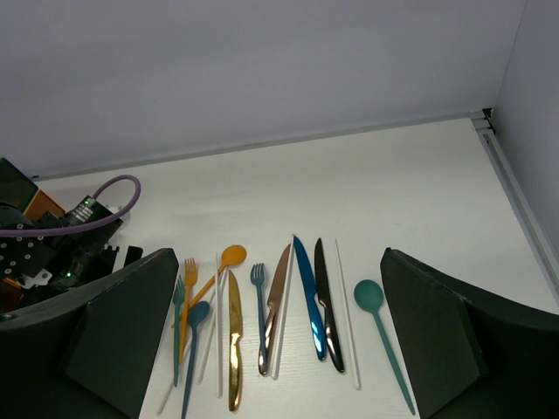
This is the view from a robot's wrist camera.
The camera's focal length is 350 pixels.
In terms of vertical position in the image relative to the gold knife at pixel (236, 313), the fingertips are further up.
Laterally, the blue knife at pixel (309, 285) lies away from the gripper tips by 2.0 inches to the right.
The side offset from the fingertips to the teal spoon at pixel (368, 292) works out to 5.2 inches to the right.
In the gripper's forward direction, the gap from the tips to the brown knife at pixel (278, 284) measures 7.5 inches.
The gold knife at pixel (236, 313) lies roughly 16.6 inches from the fingertips.
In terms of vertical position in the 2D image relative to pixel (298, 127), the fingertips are further down.
